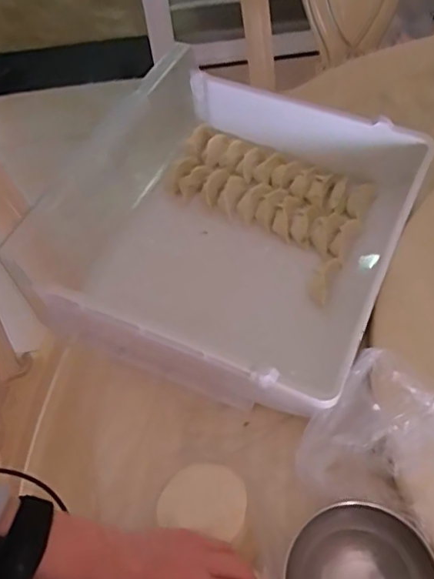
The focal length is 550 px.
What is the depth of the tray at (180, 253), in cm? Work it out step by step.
Edges: (0, 244), (345, 380)
Real span ~ 42.6 cm
Span in pixels = sqrt((345 - 0)**2 + (380 - 244)**2) = 371 px
Distance = focal length * real span / span in pixels = 550 * 42.6 / 371 = 63.2 cm
